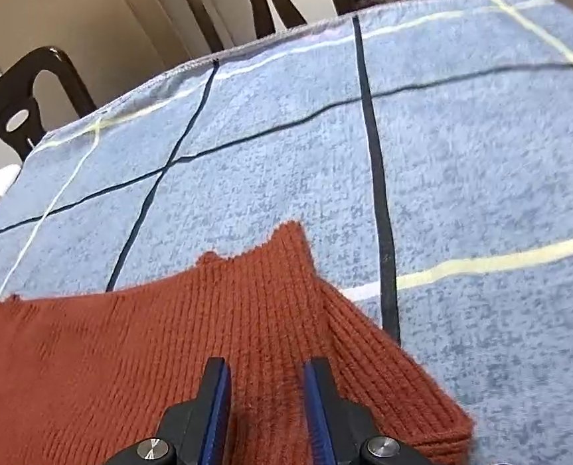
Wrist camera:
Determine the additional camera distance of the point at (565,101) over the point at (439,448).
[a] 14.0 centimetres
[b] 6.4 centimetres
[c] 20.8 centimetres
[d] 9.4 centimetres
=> [d] 9.4 centimetres
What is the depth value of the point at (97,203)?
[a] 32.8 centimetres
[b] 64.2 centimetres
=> [a] 32.8 centimetres
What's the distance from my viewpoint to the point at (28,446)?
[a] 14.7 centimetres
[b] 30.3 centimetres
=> [a] 14.7 centimetres
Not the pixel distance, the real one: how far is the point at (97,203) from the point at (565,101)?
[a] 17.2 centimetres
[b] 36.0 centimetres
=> [b] 36.0 centimetres
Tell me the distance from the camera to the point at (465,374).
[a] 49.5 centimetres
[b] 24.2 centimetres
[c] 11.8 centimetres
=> [c] 11.8 centimetres
